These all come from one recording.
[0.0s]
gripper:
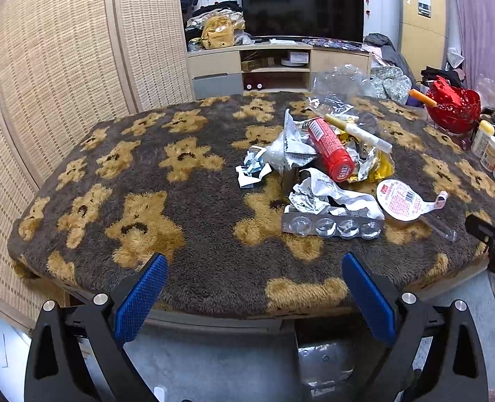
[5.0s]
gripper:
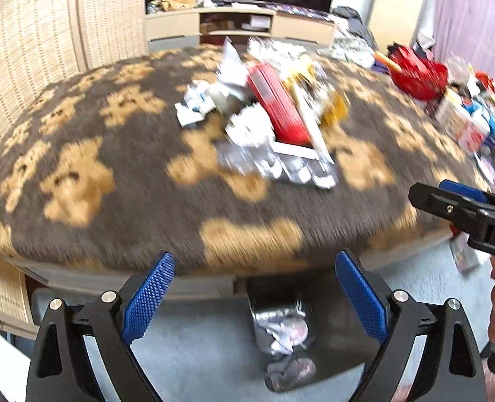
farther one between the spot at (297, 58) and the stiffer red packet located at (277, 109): the spot at (297, 58)
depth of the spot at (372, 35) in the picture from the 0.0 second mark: 1245 mm
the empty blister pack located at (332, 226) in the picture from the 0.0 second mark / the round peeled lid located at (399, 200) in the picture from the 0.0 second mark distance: 108 mm
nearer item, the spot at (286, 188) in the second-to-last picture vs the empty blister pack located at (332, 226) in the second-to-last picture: the empty blister pack located at (332, 226) in the second-to-last picture
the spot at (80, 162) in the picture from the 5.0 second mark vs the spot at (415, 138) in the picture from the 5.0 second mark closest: the spot at (80, 162) in the picture from the 5.0 second mark
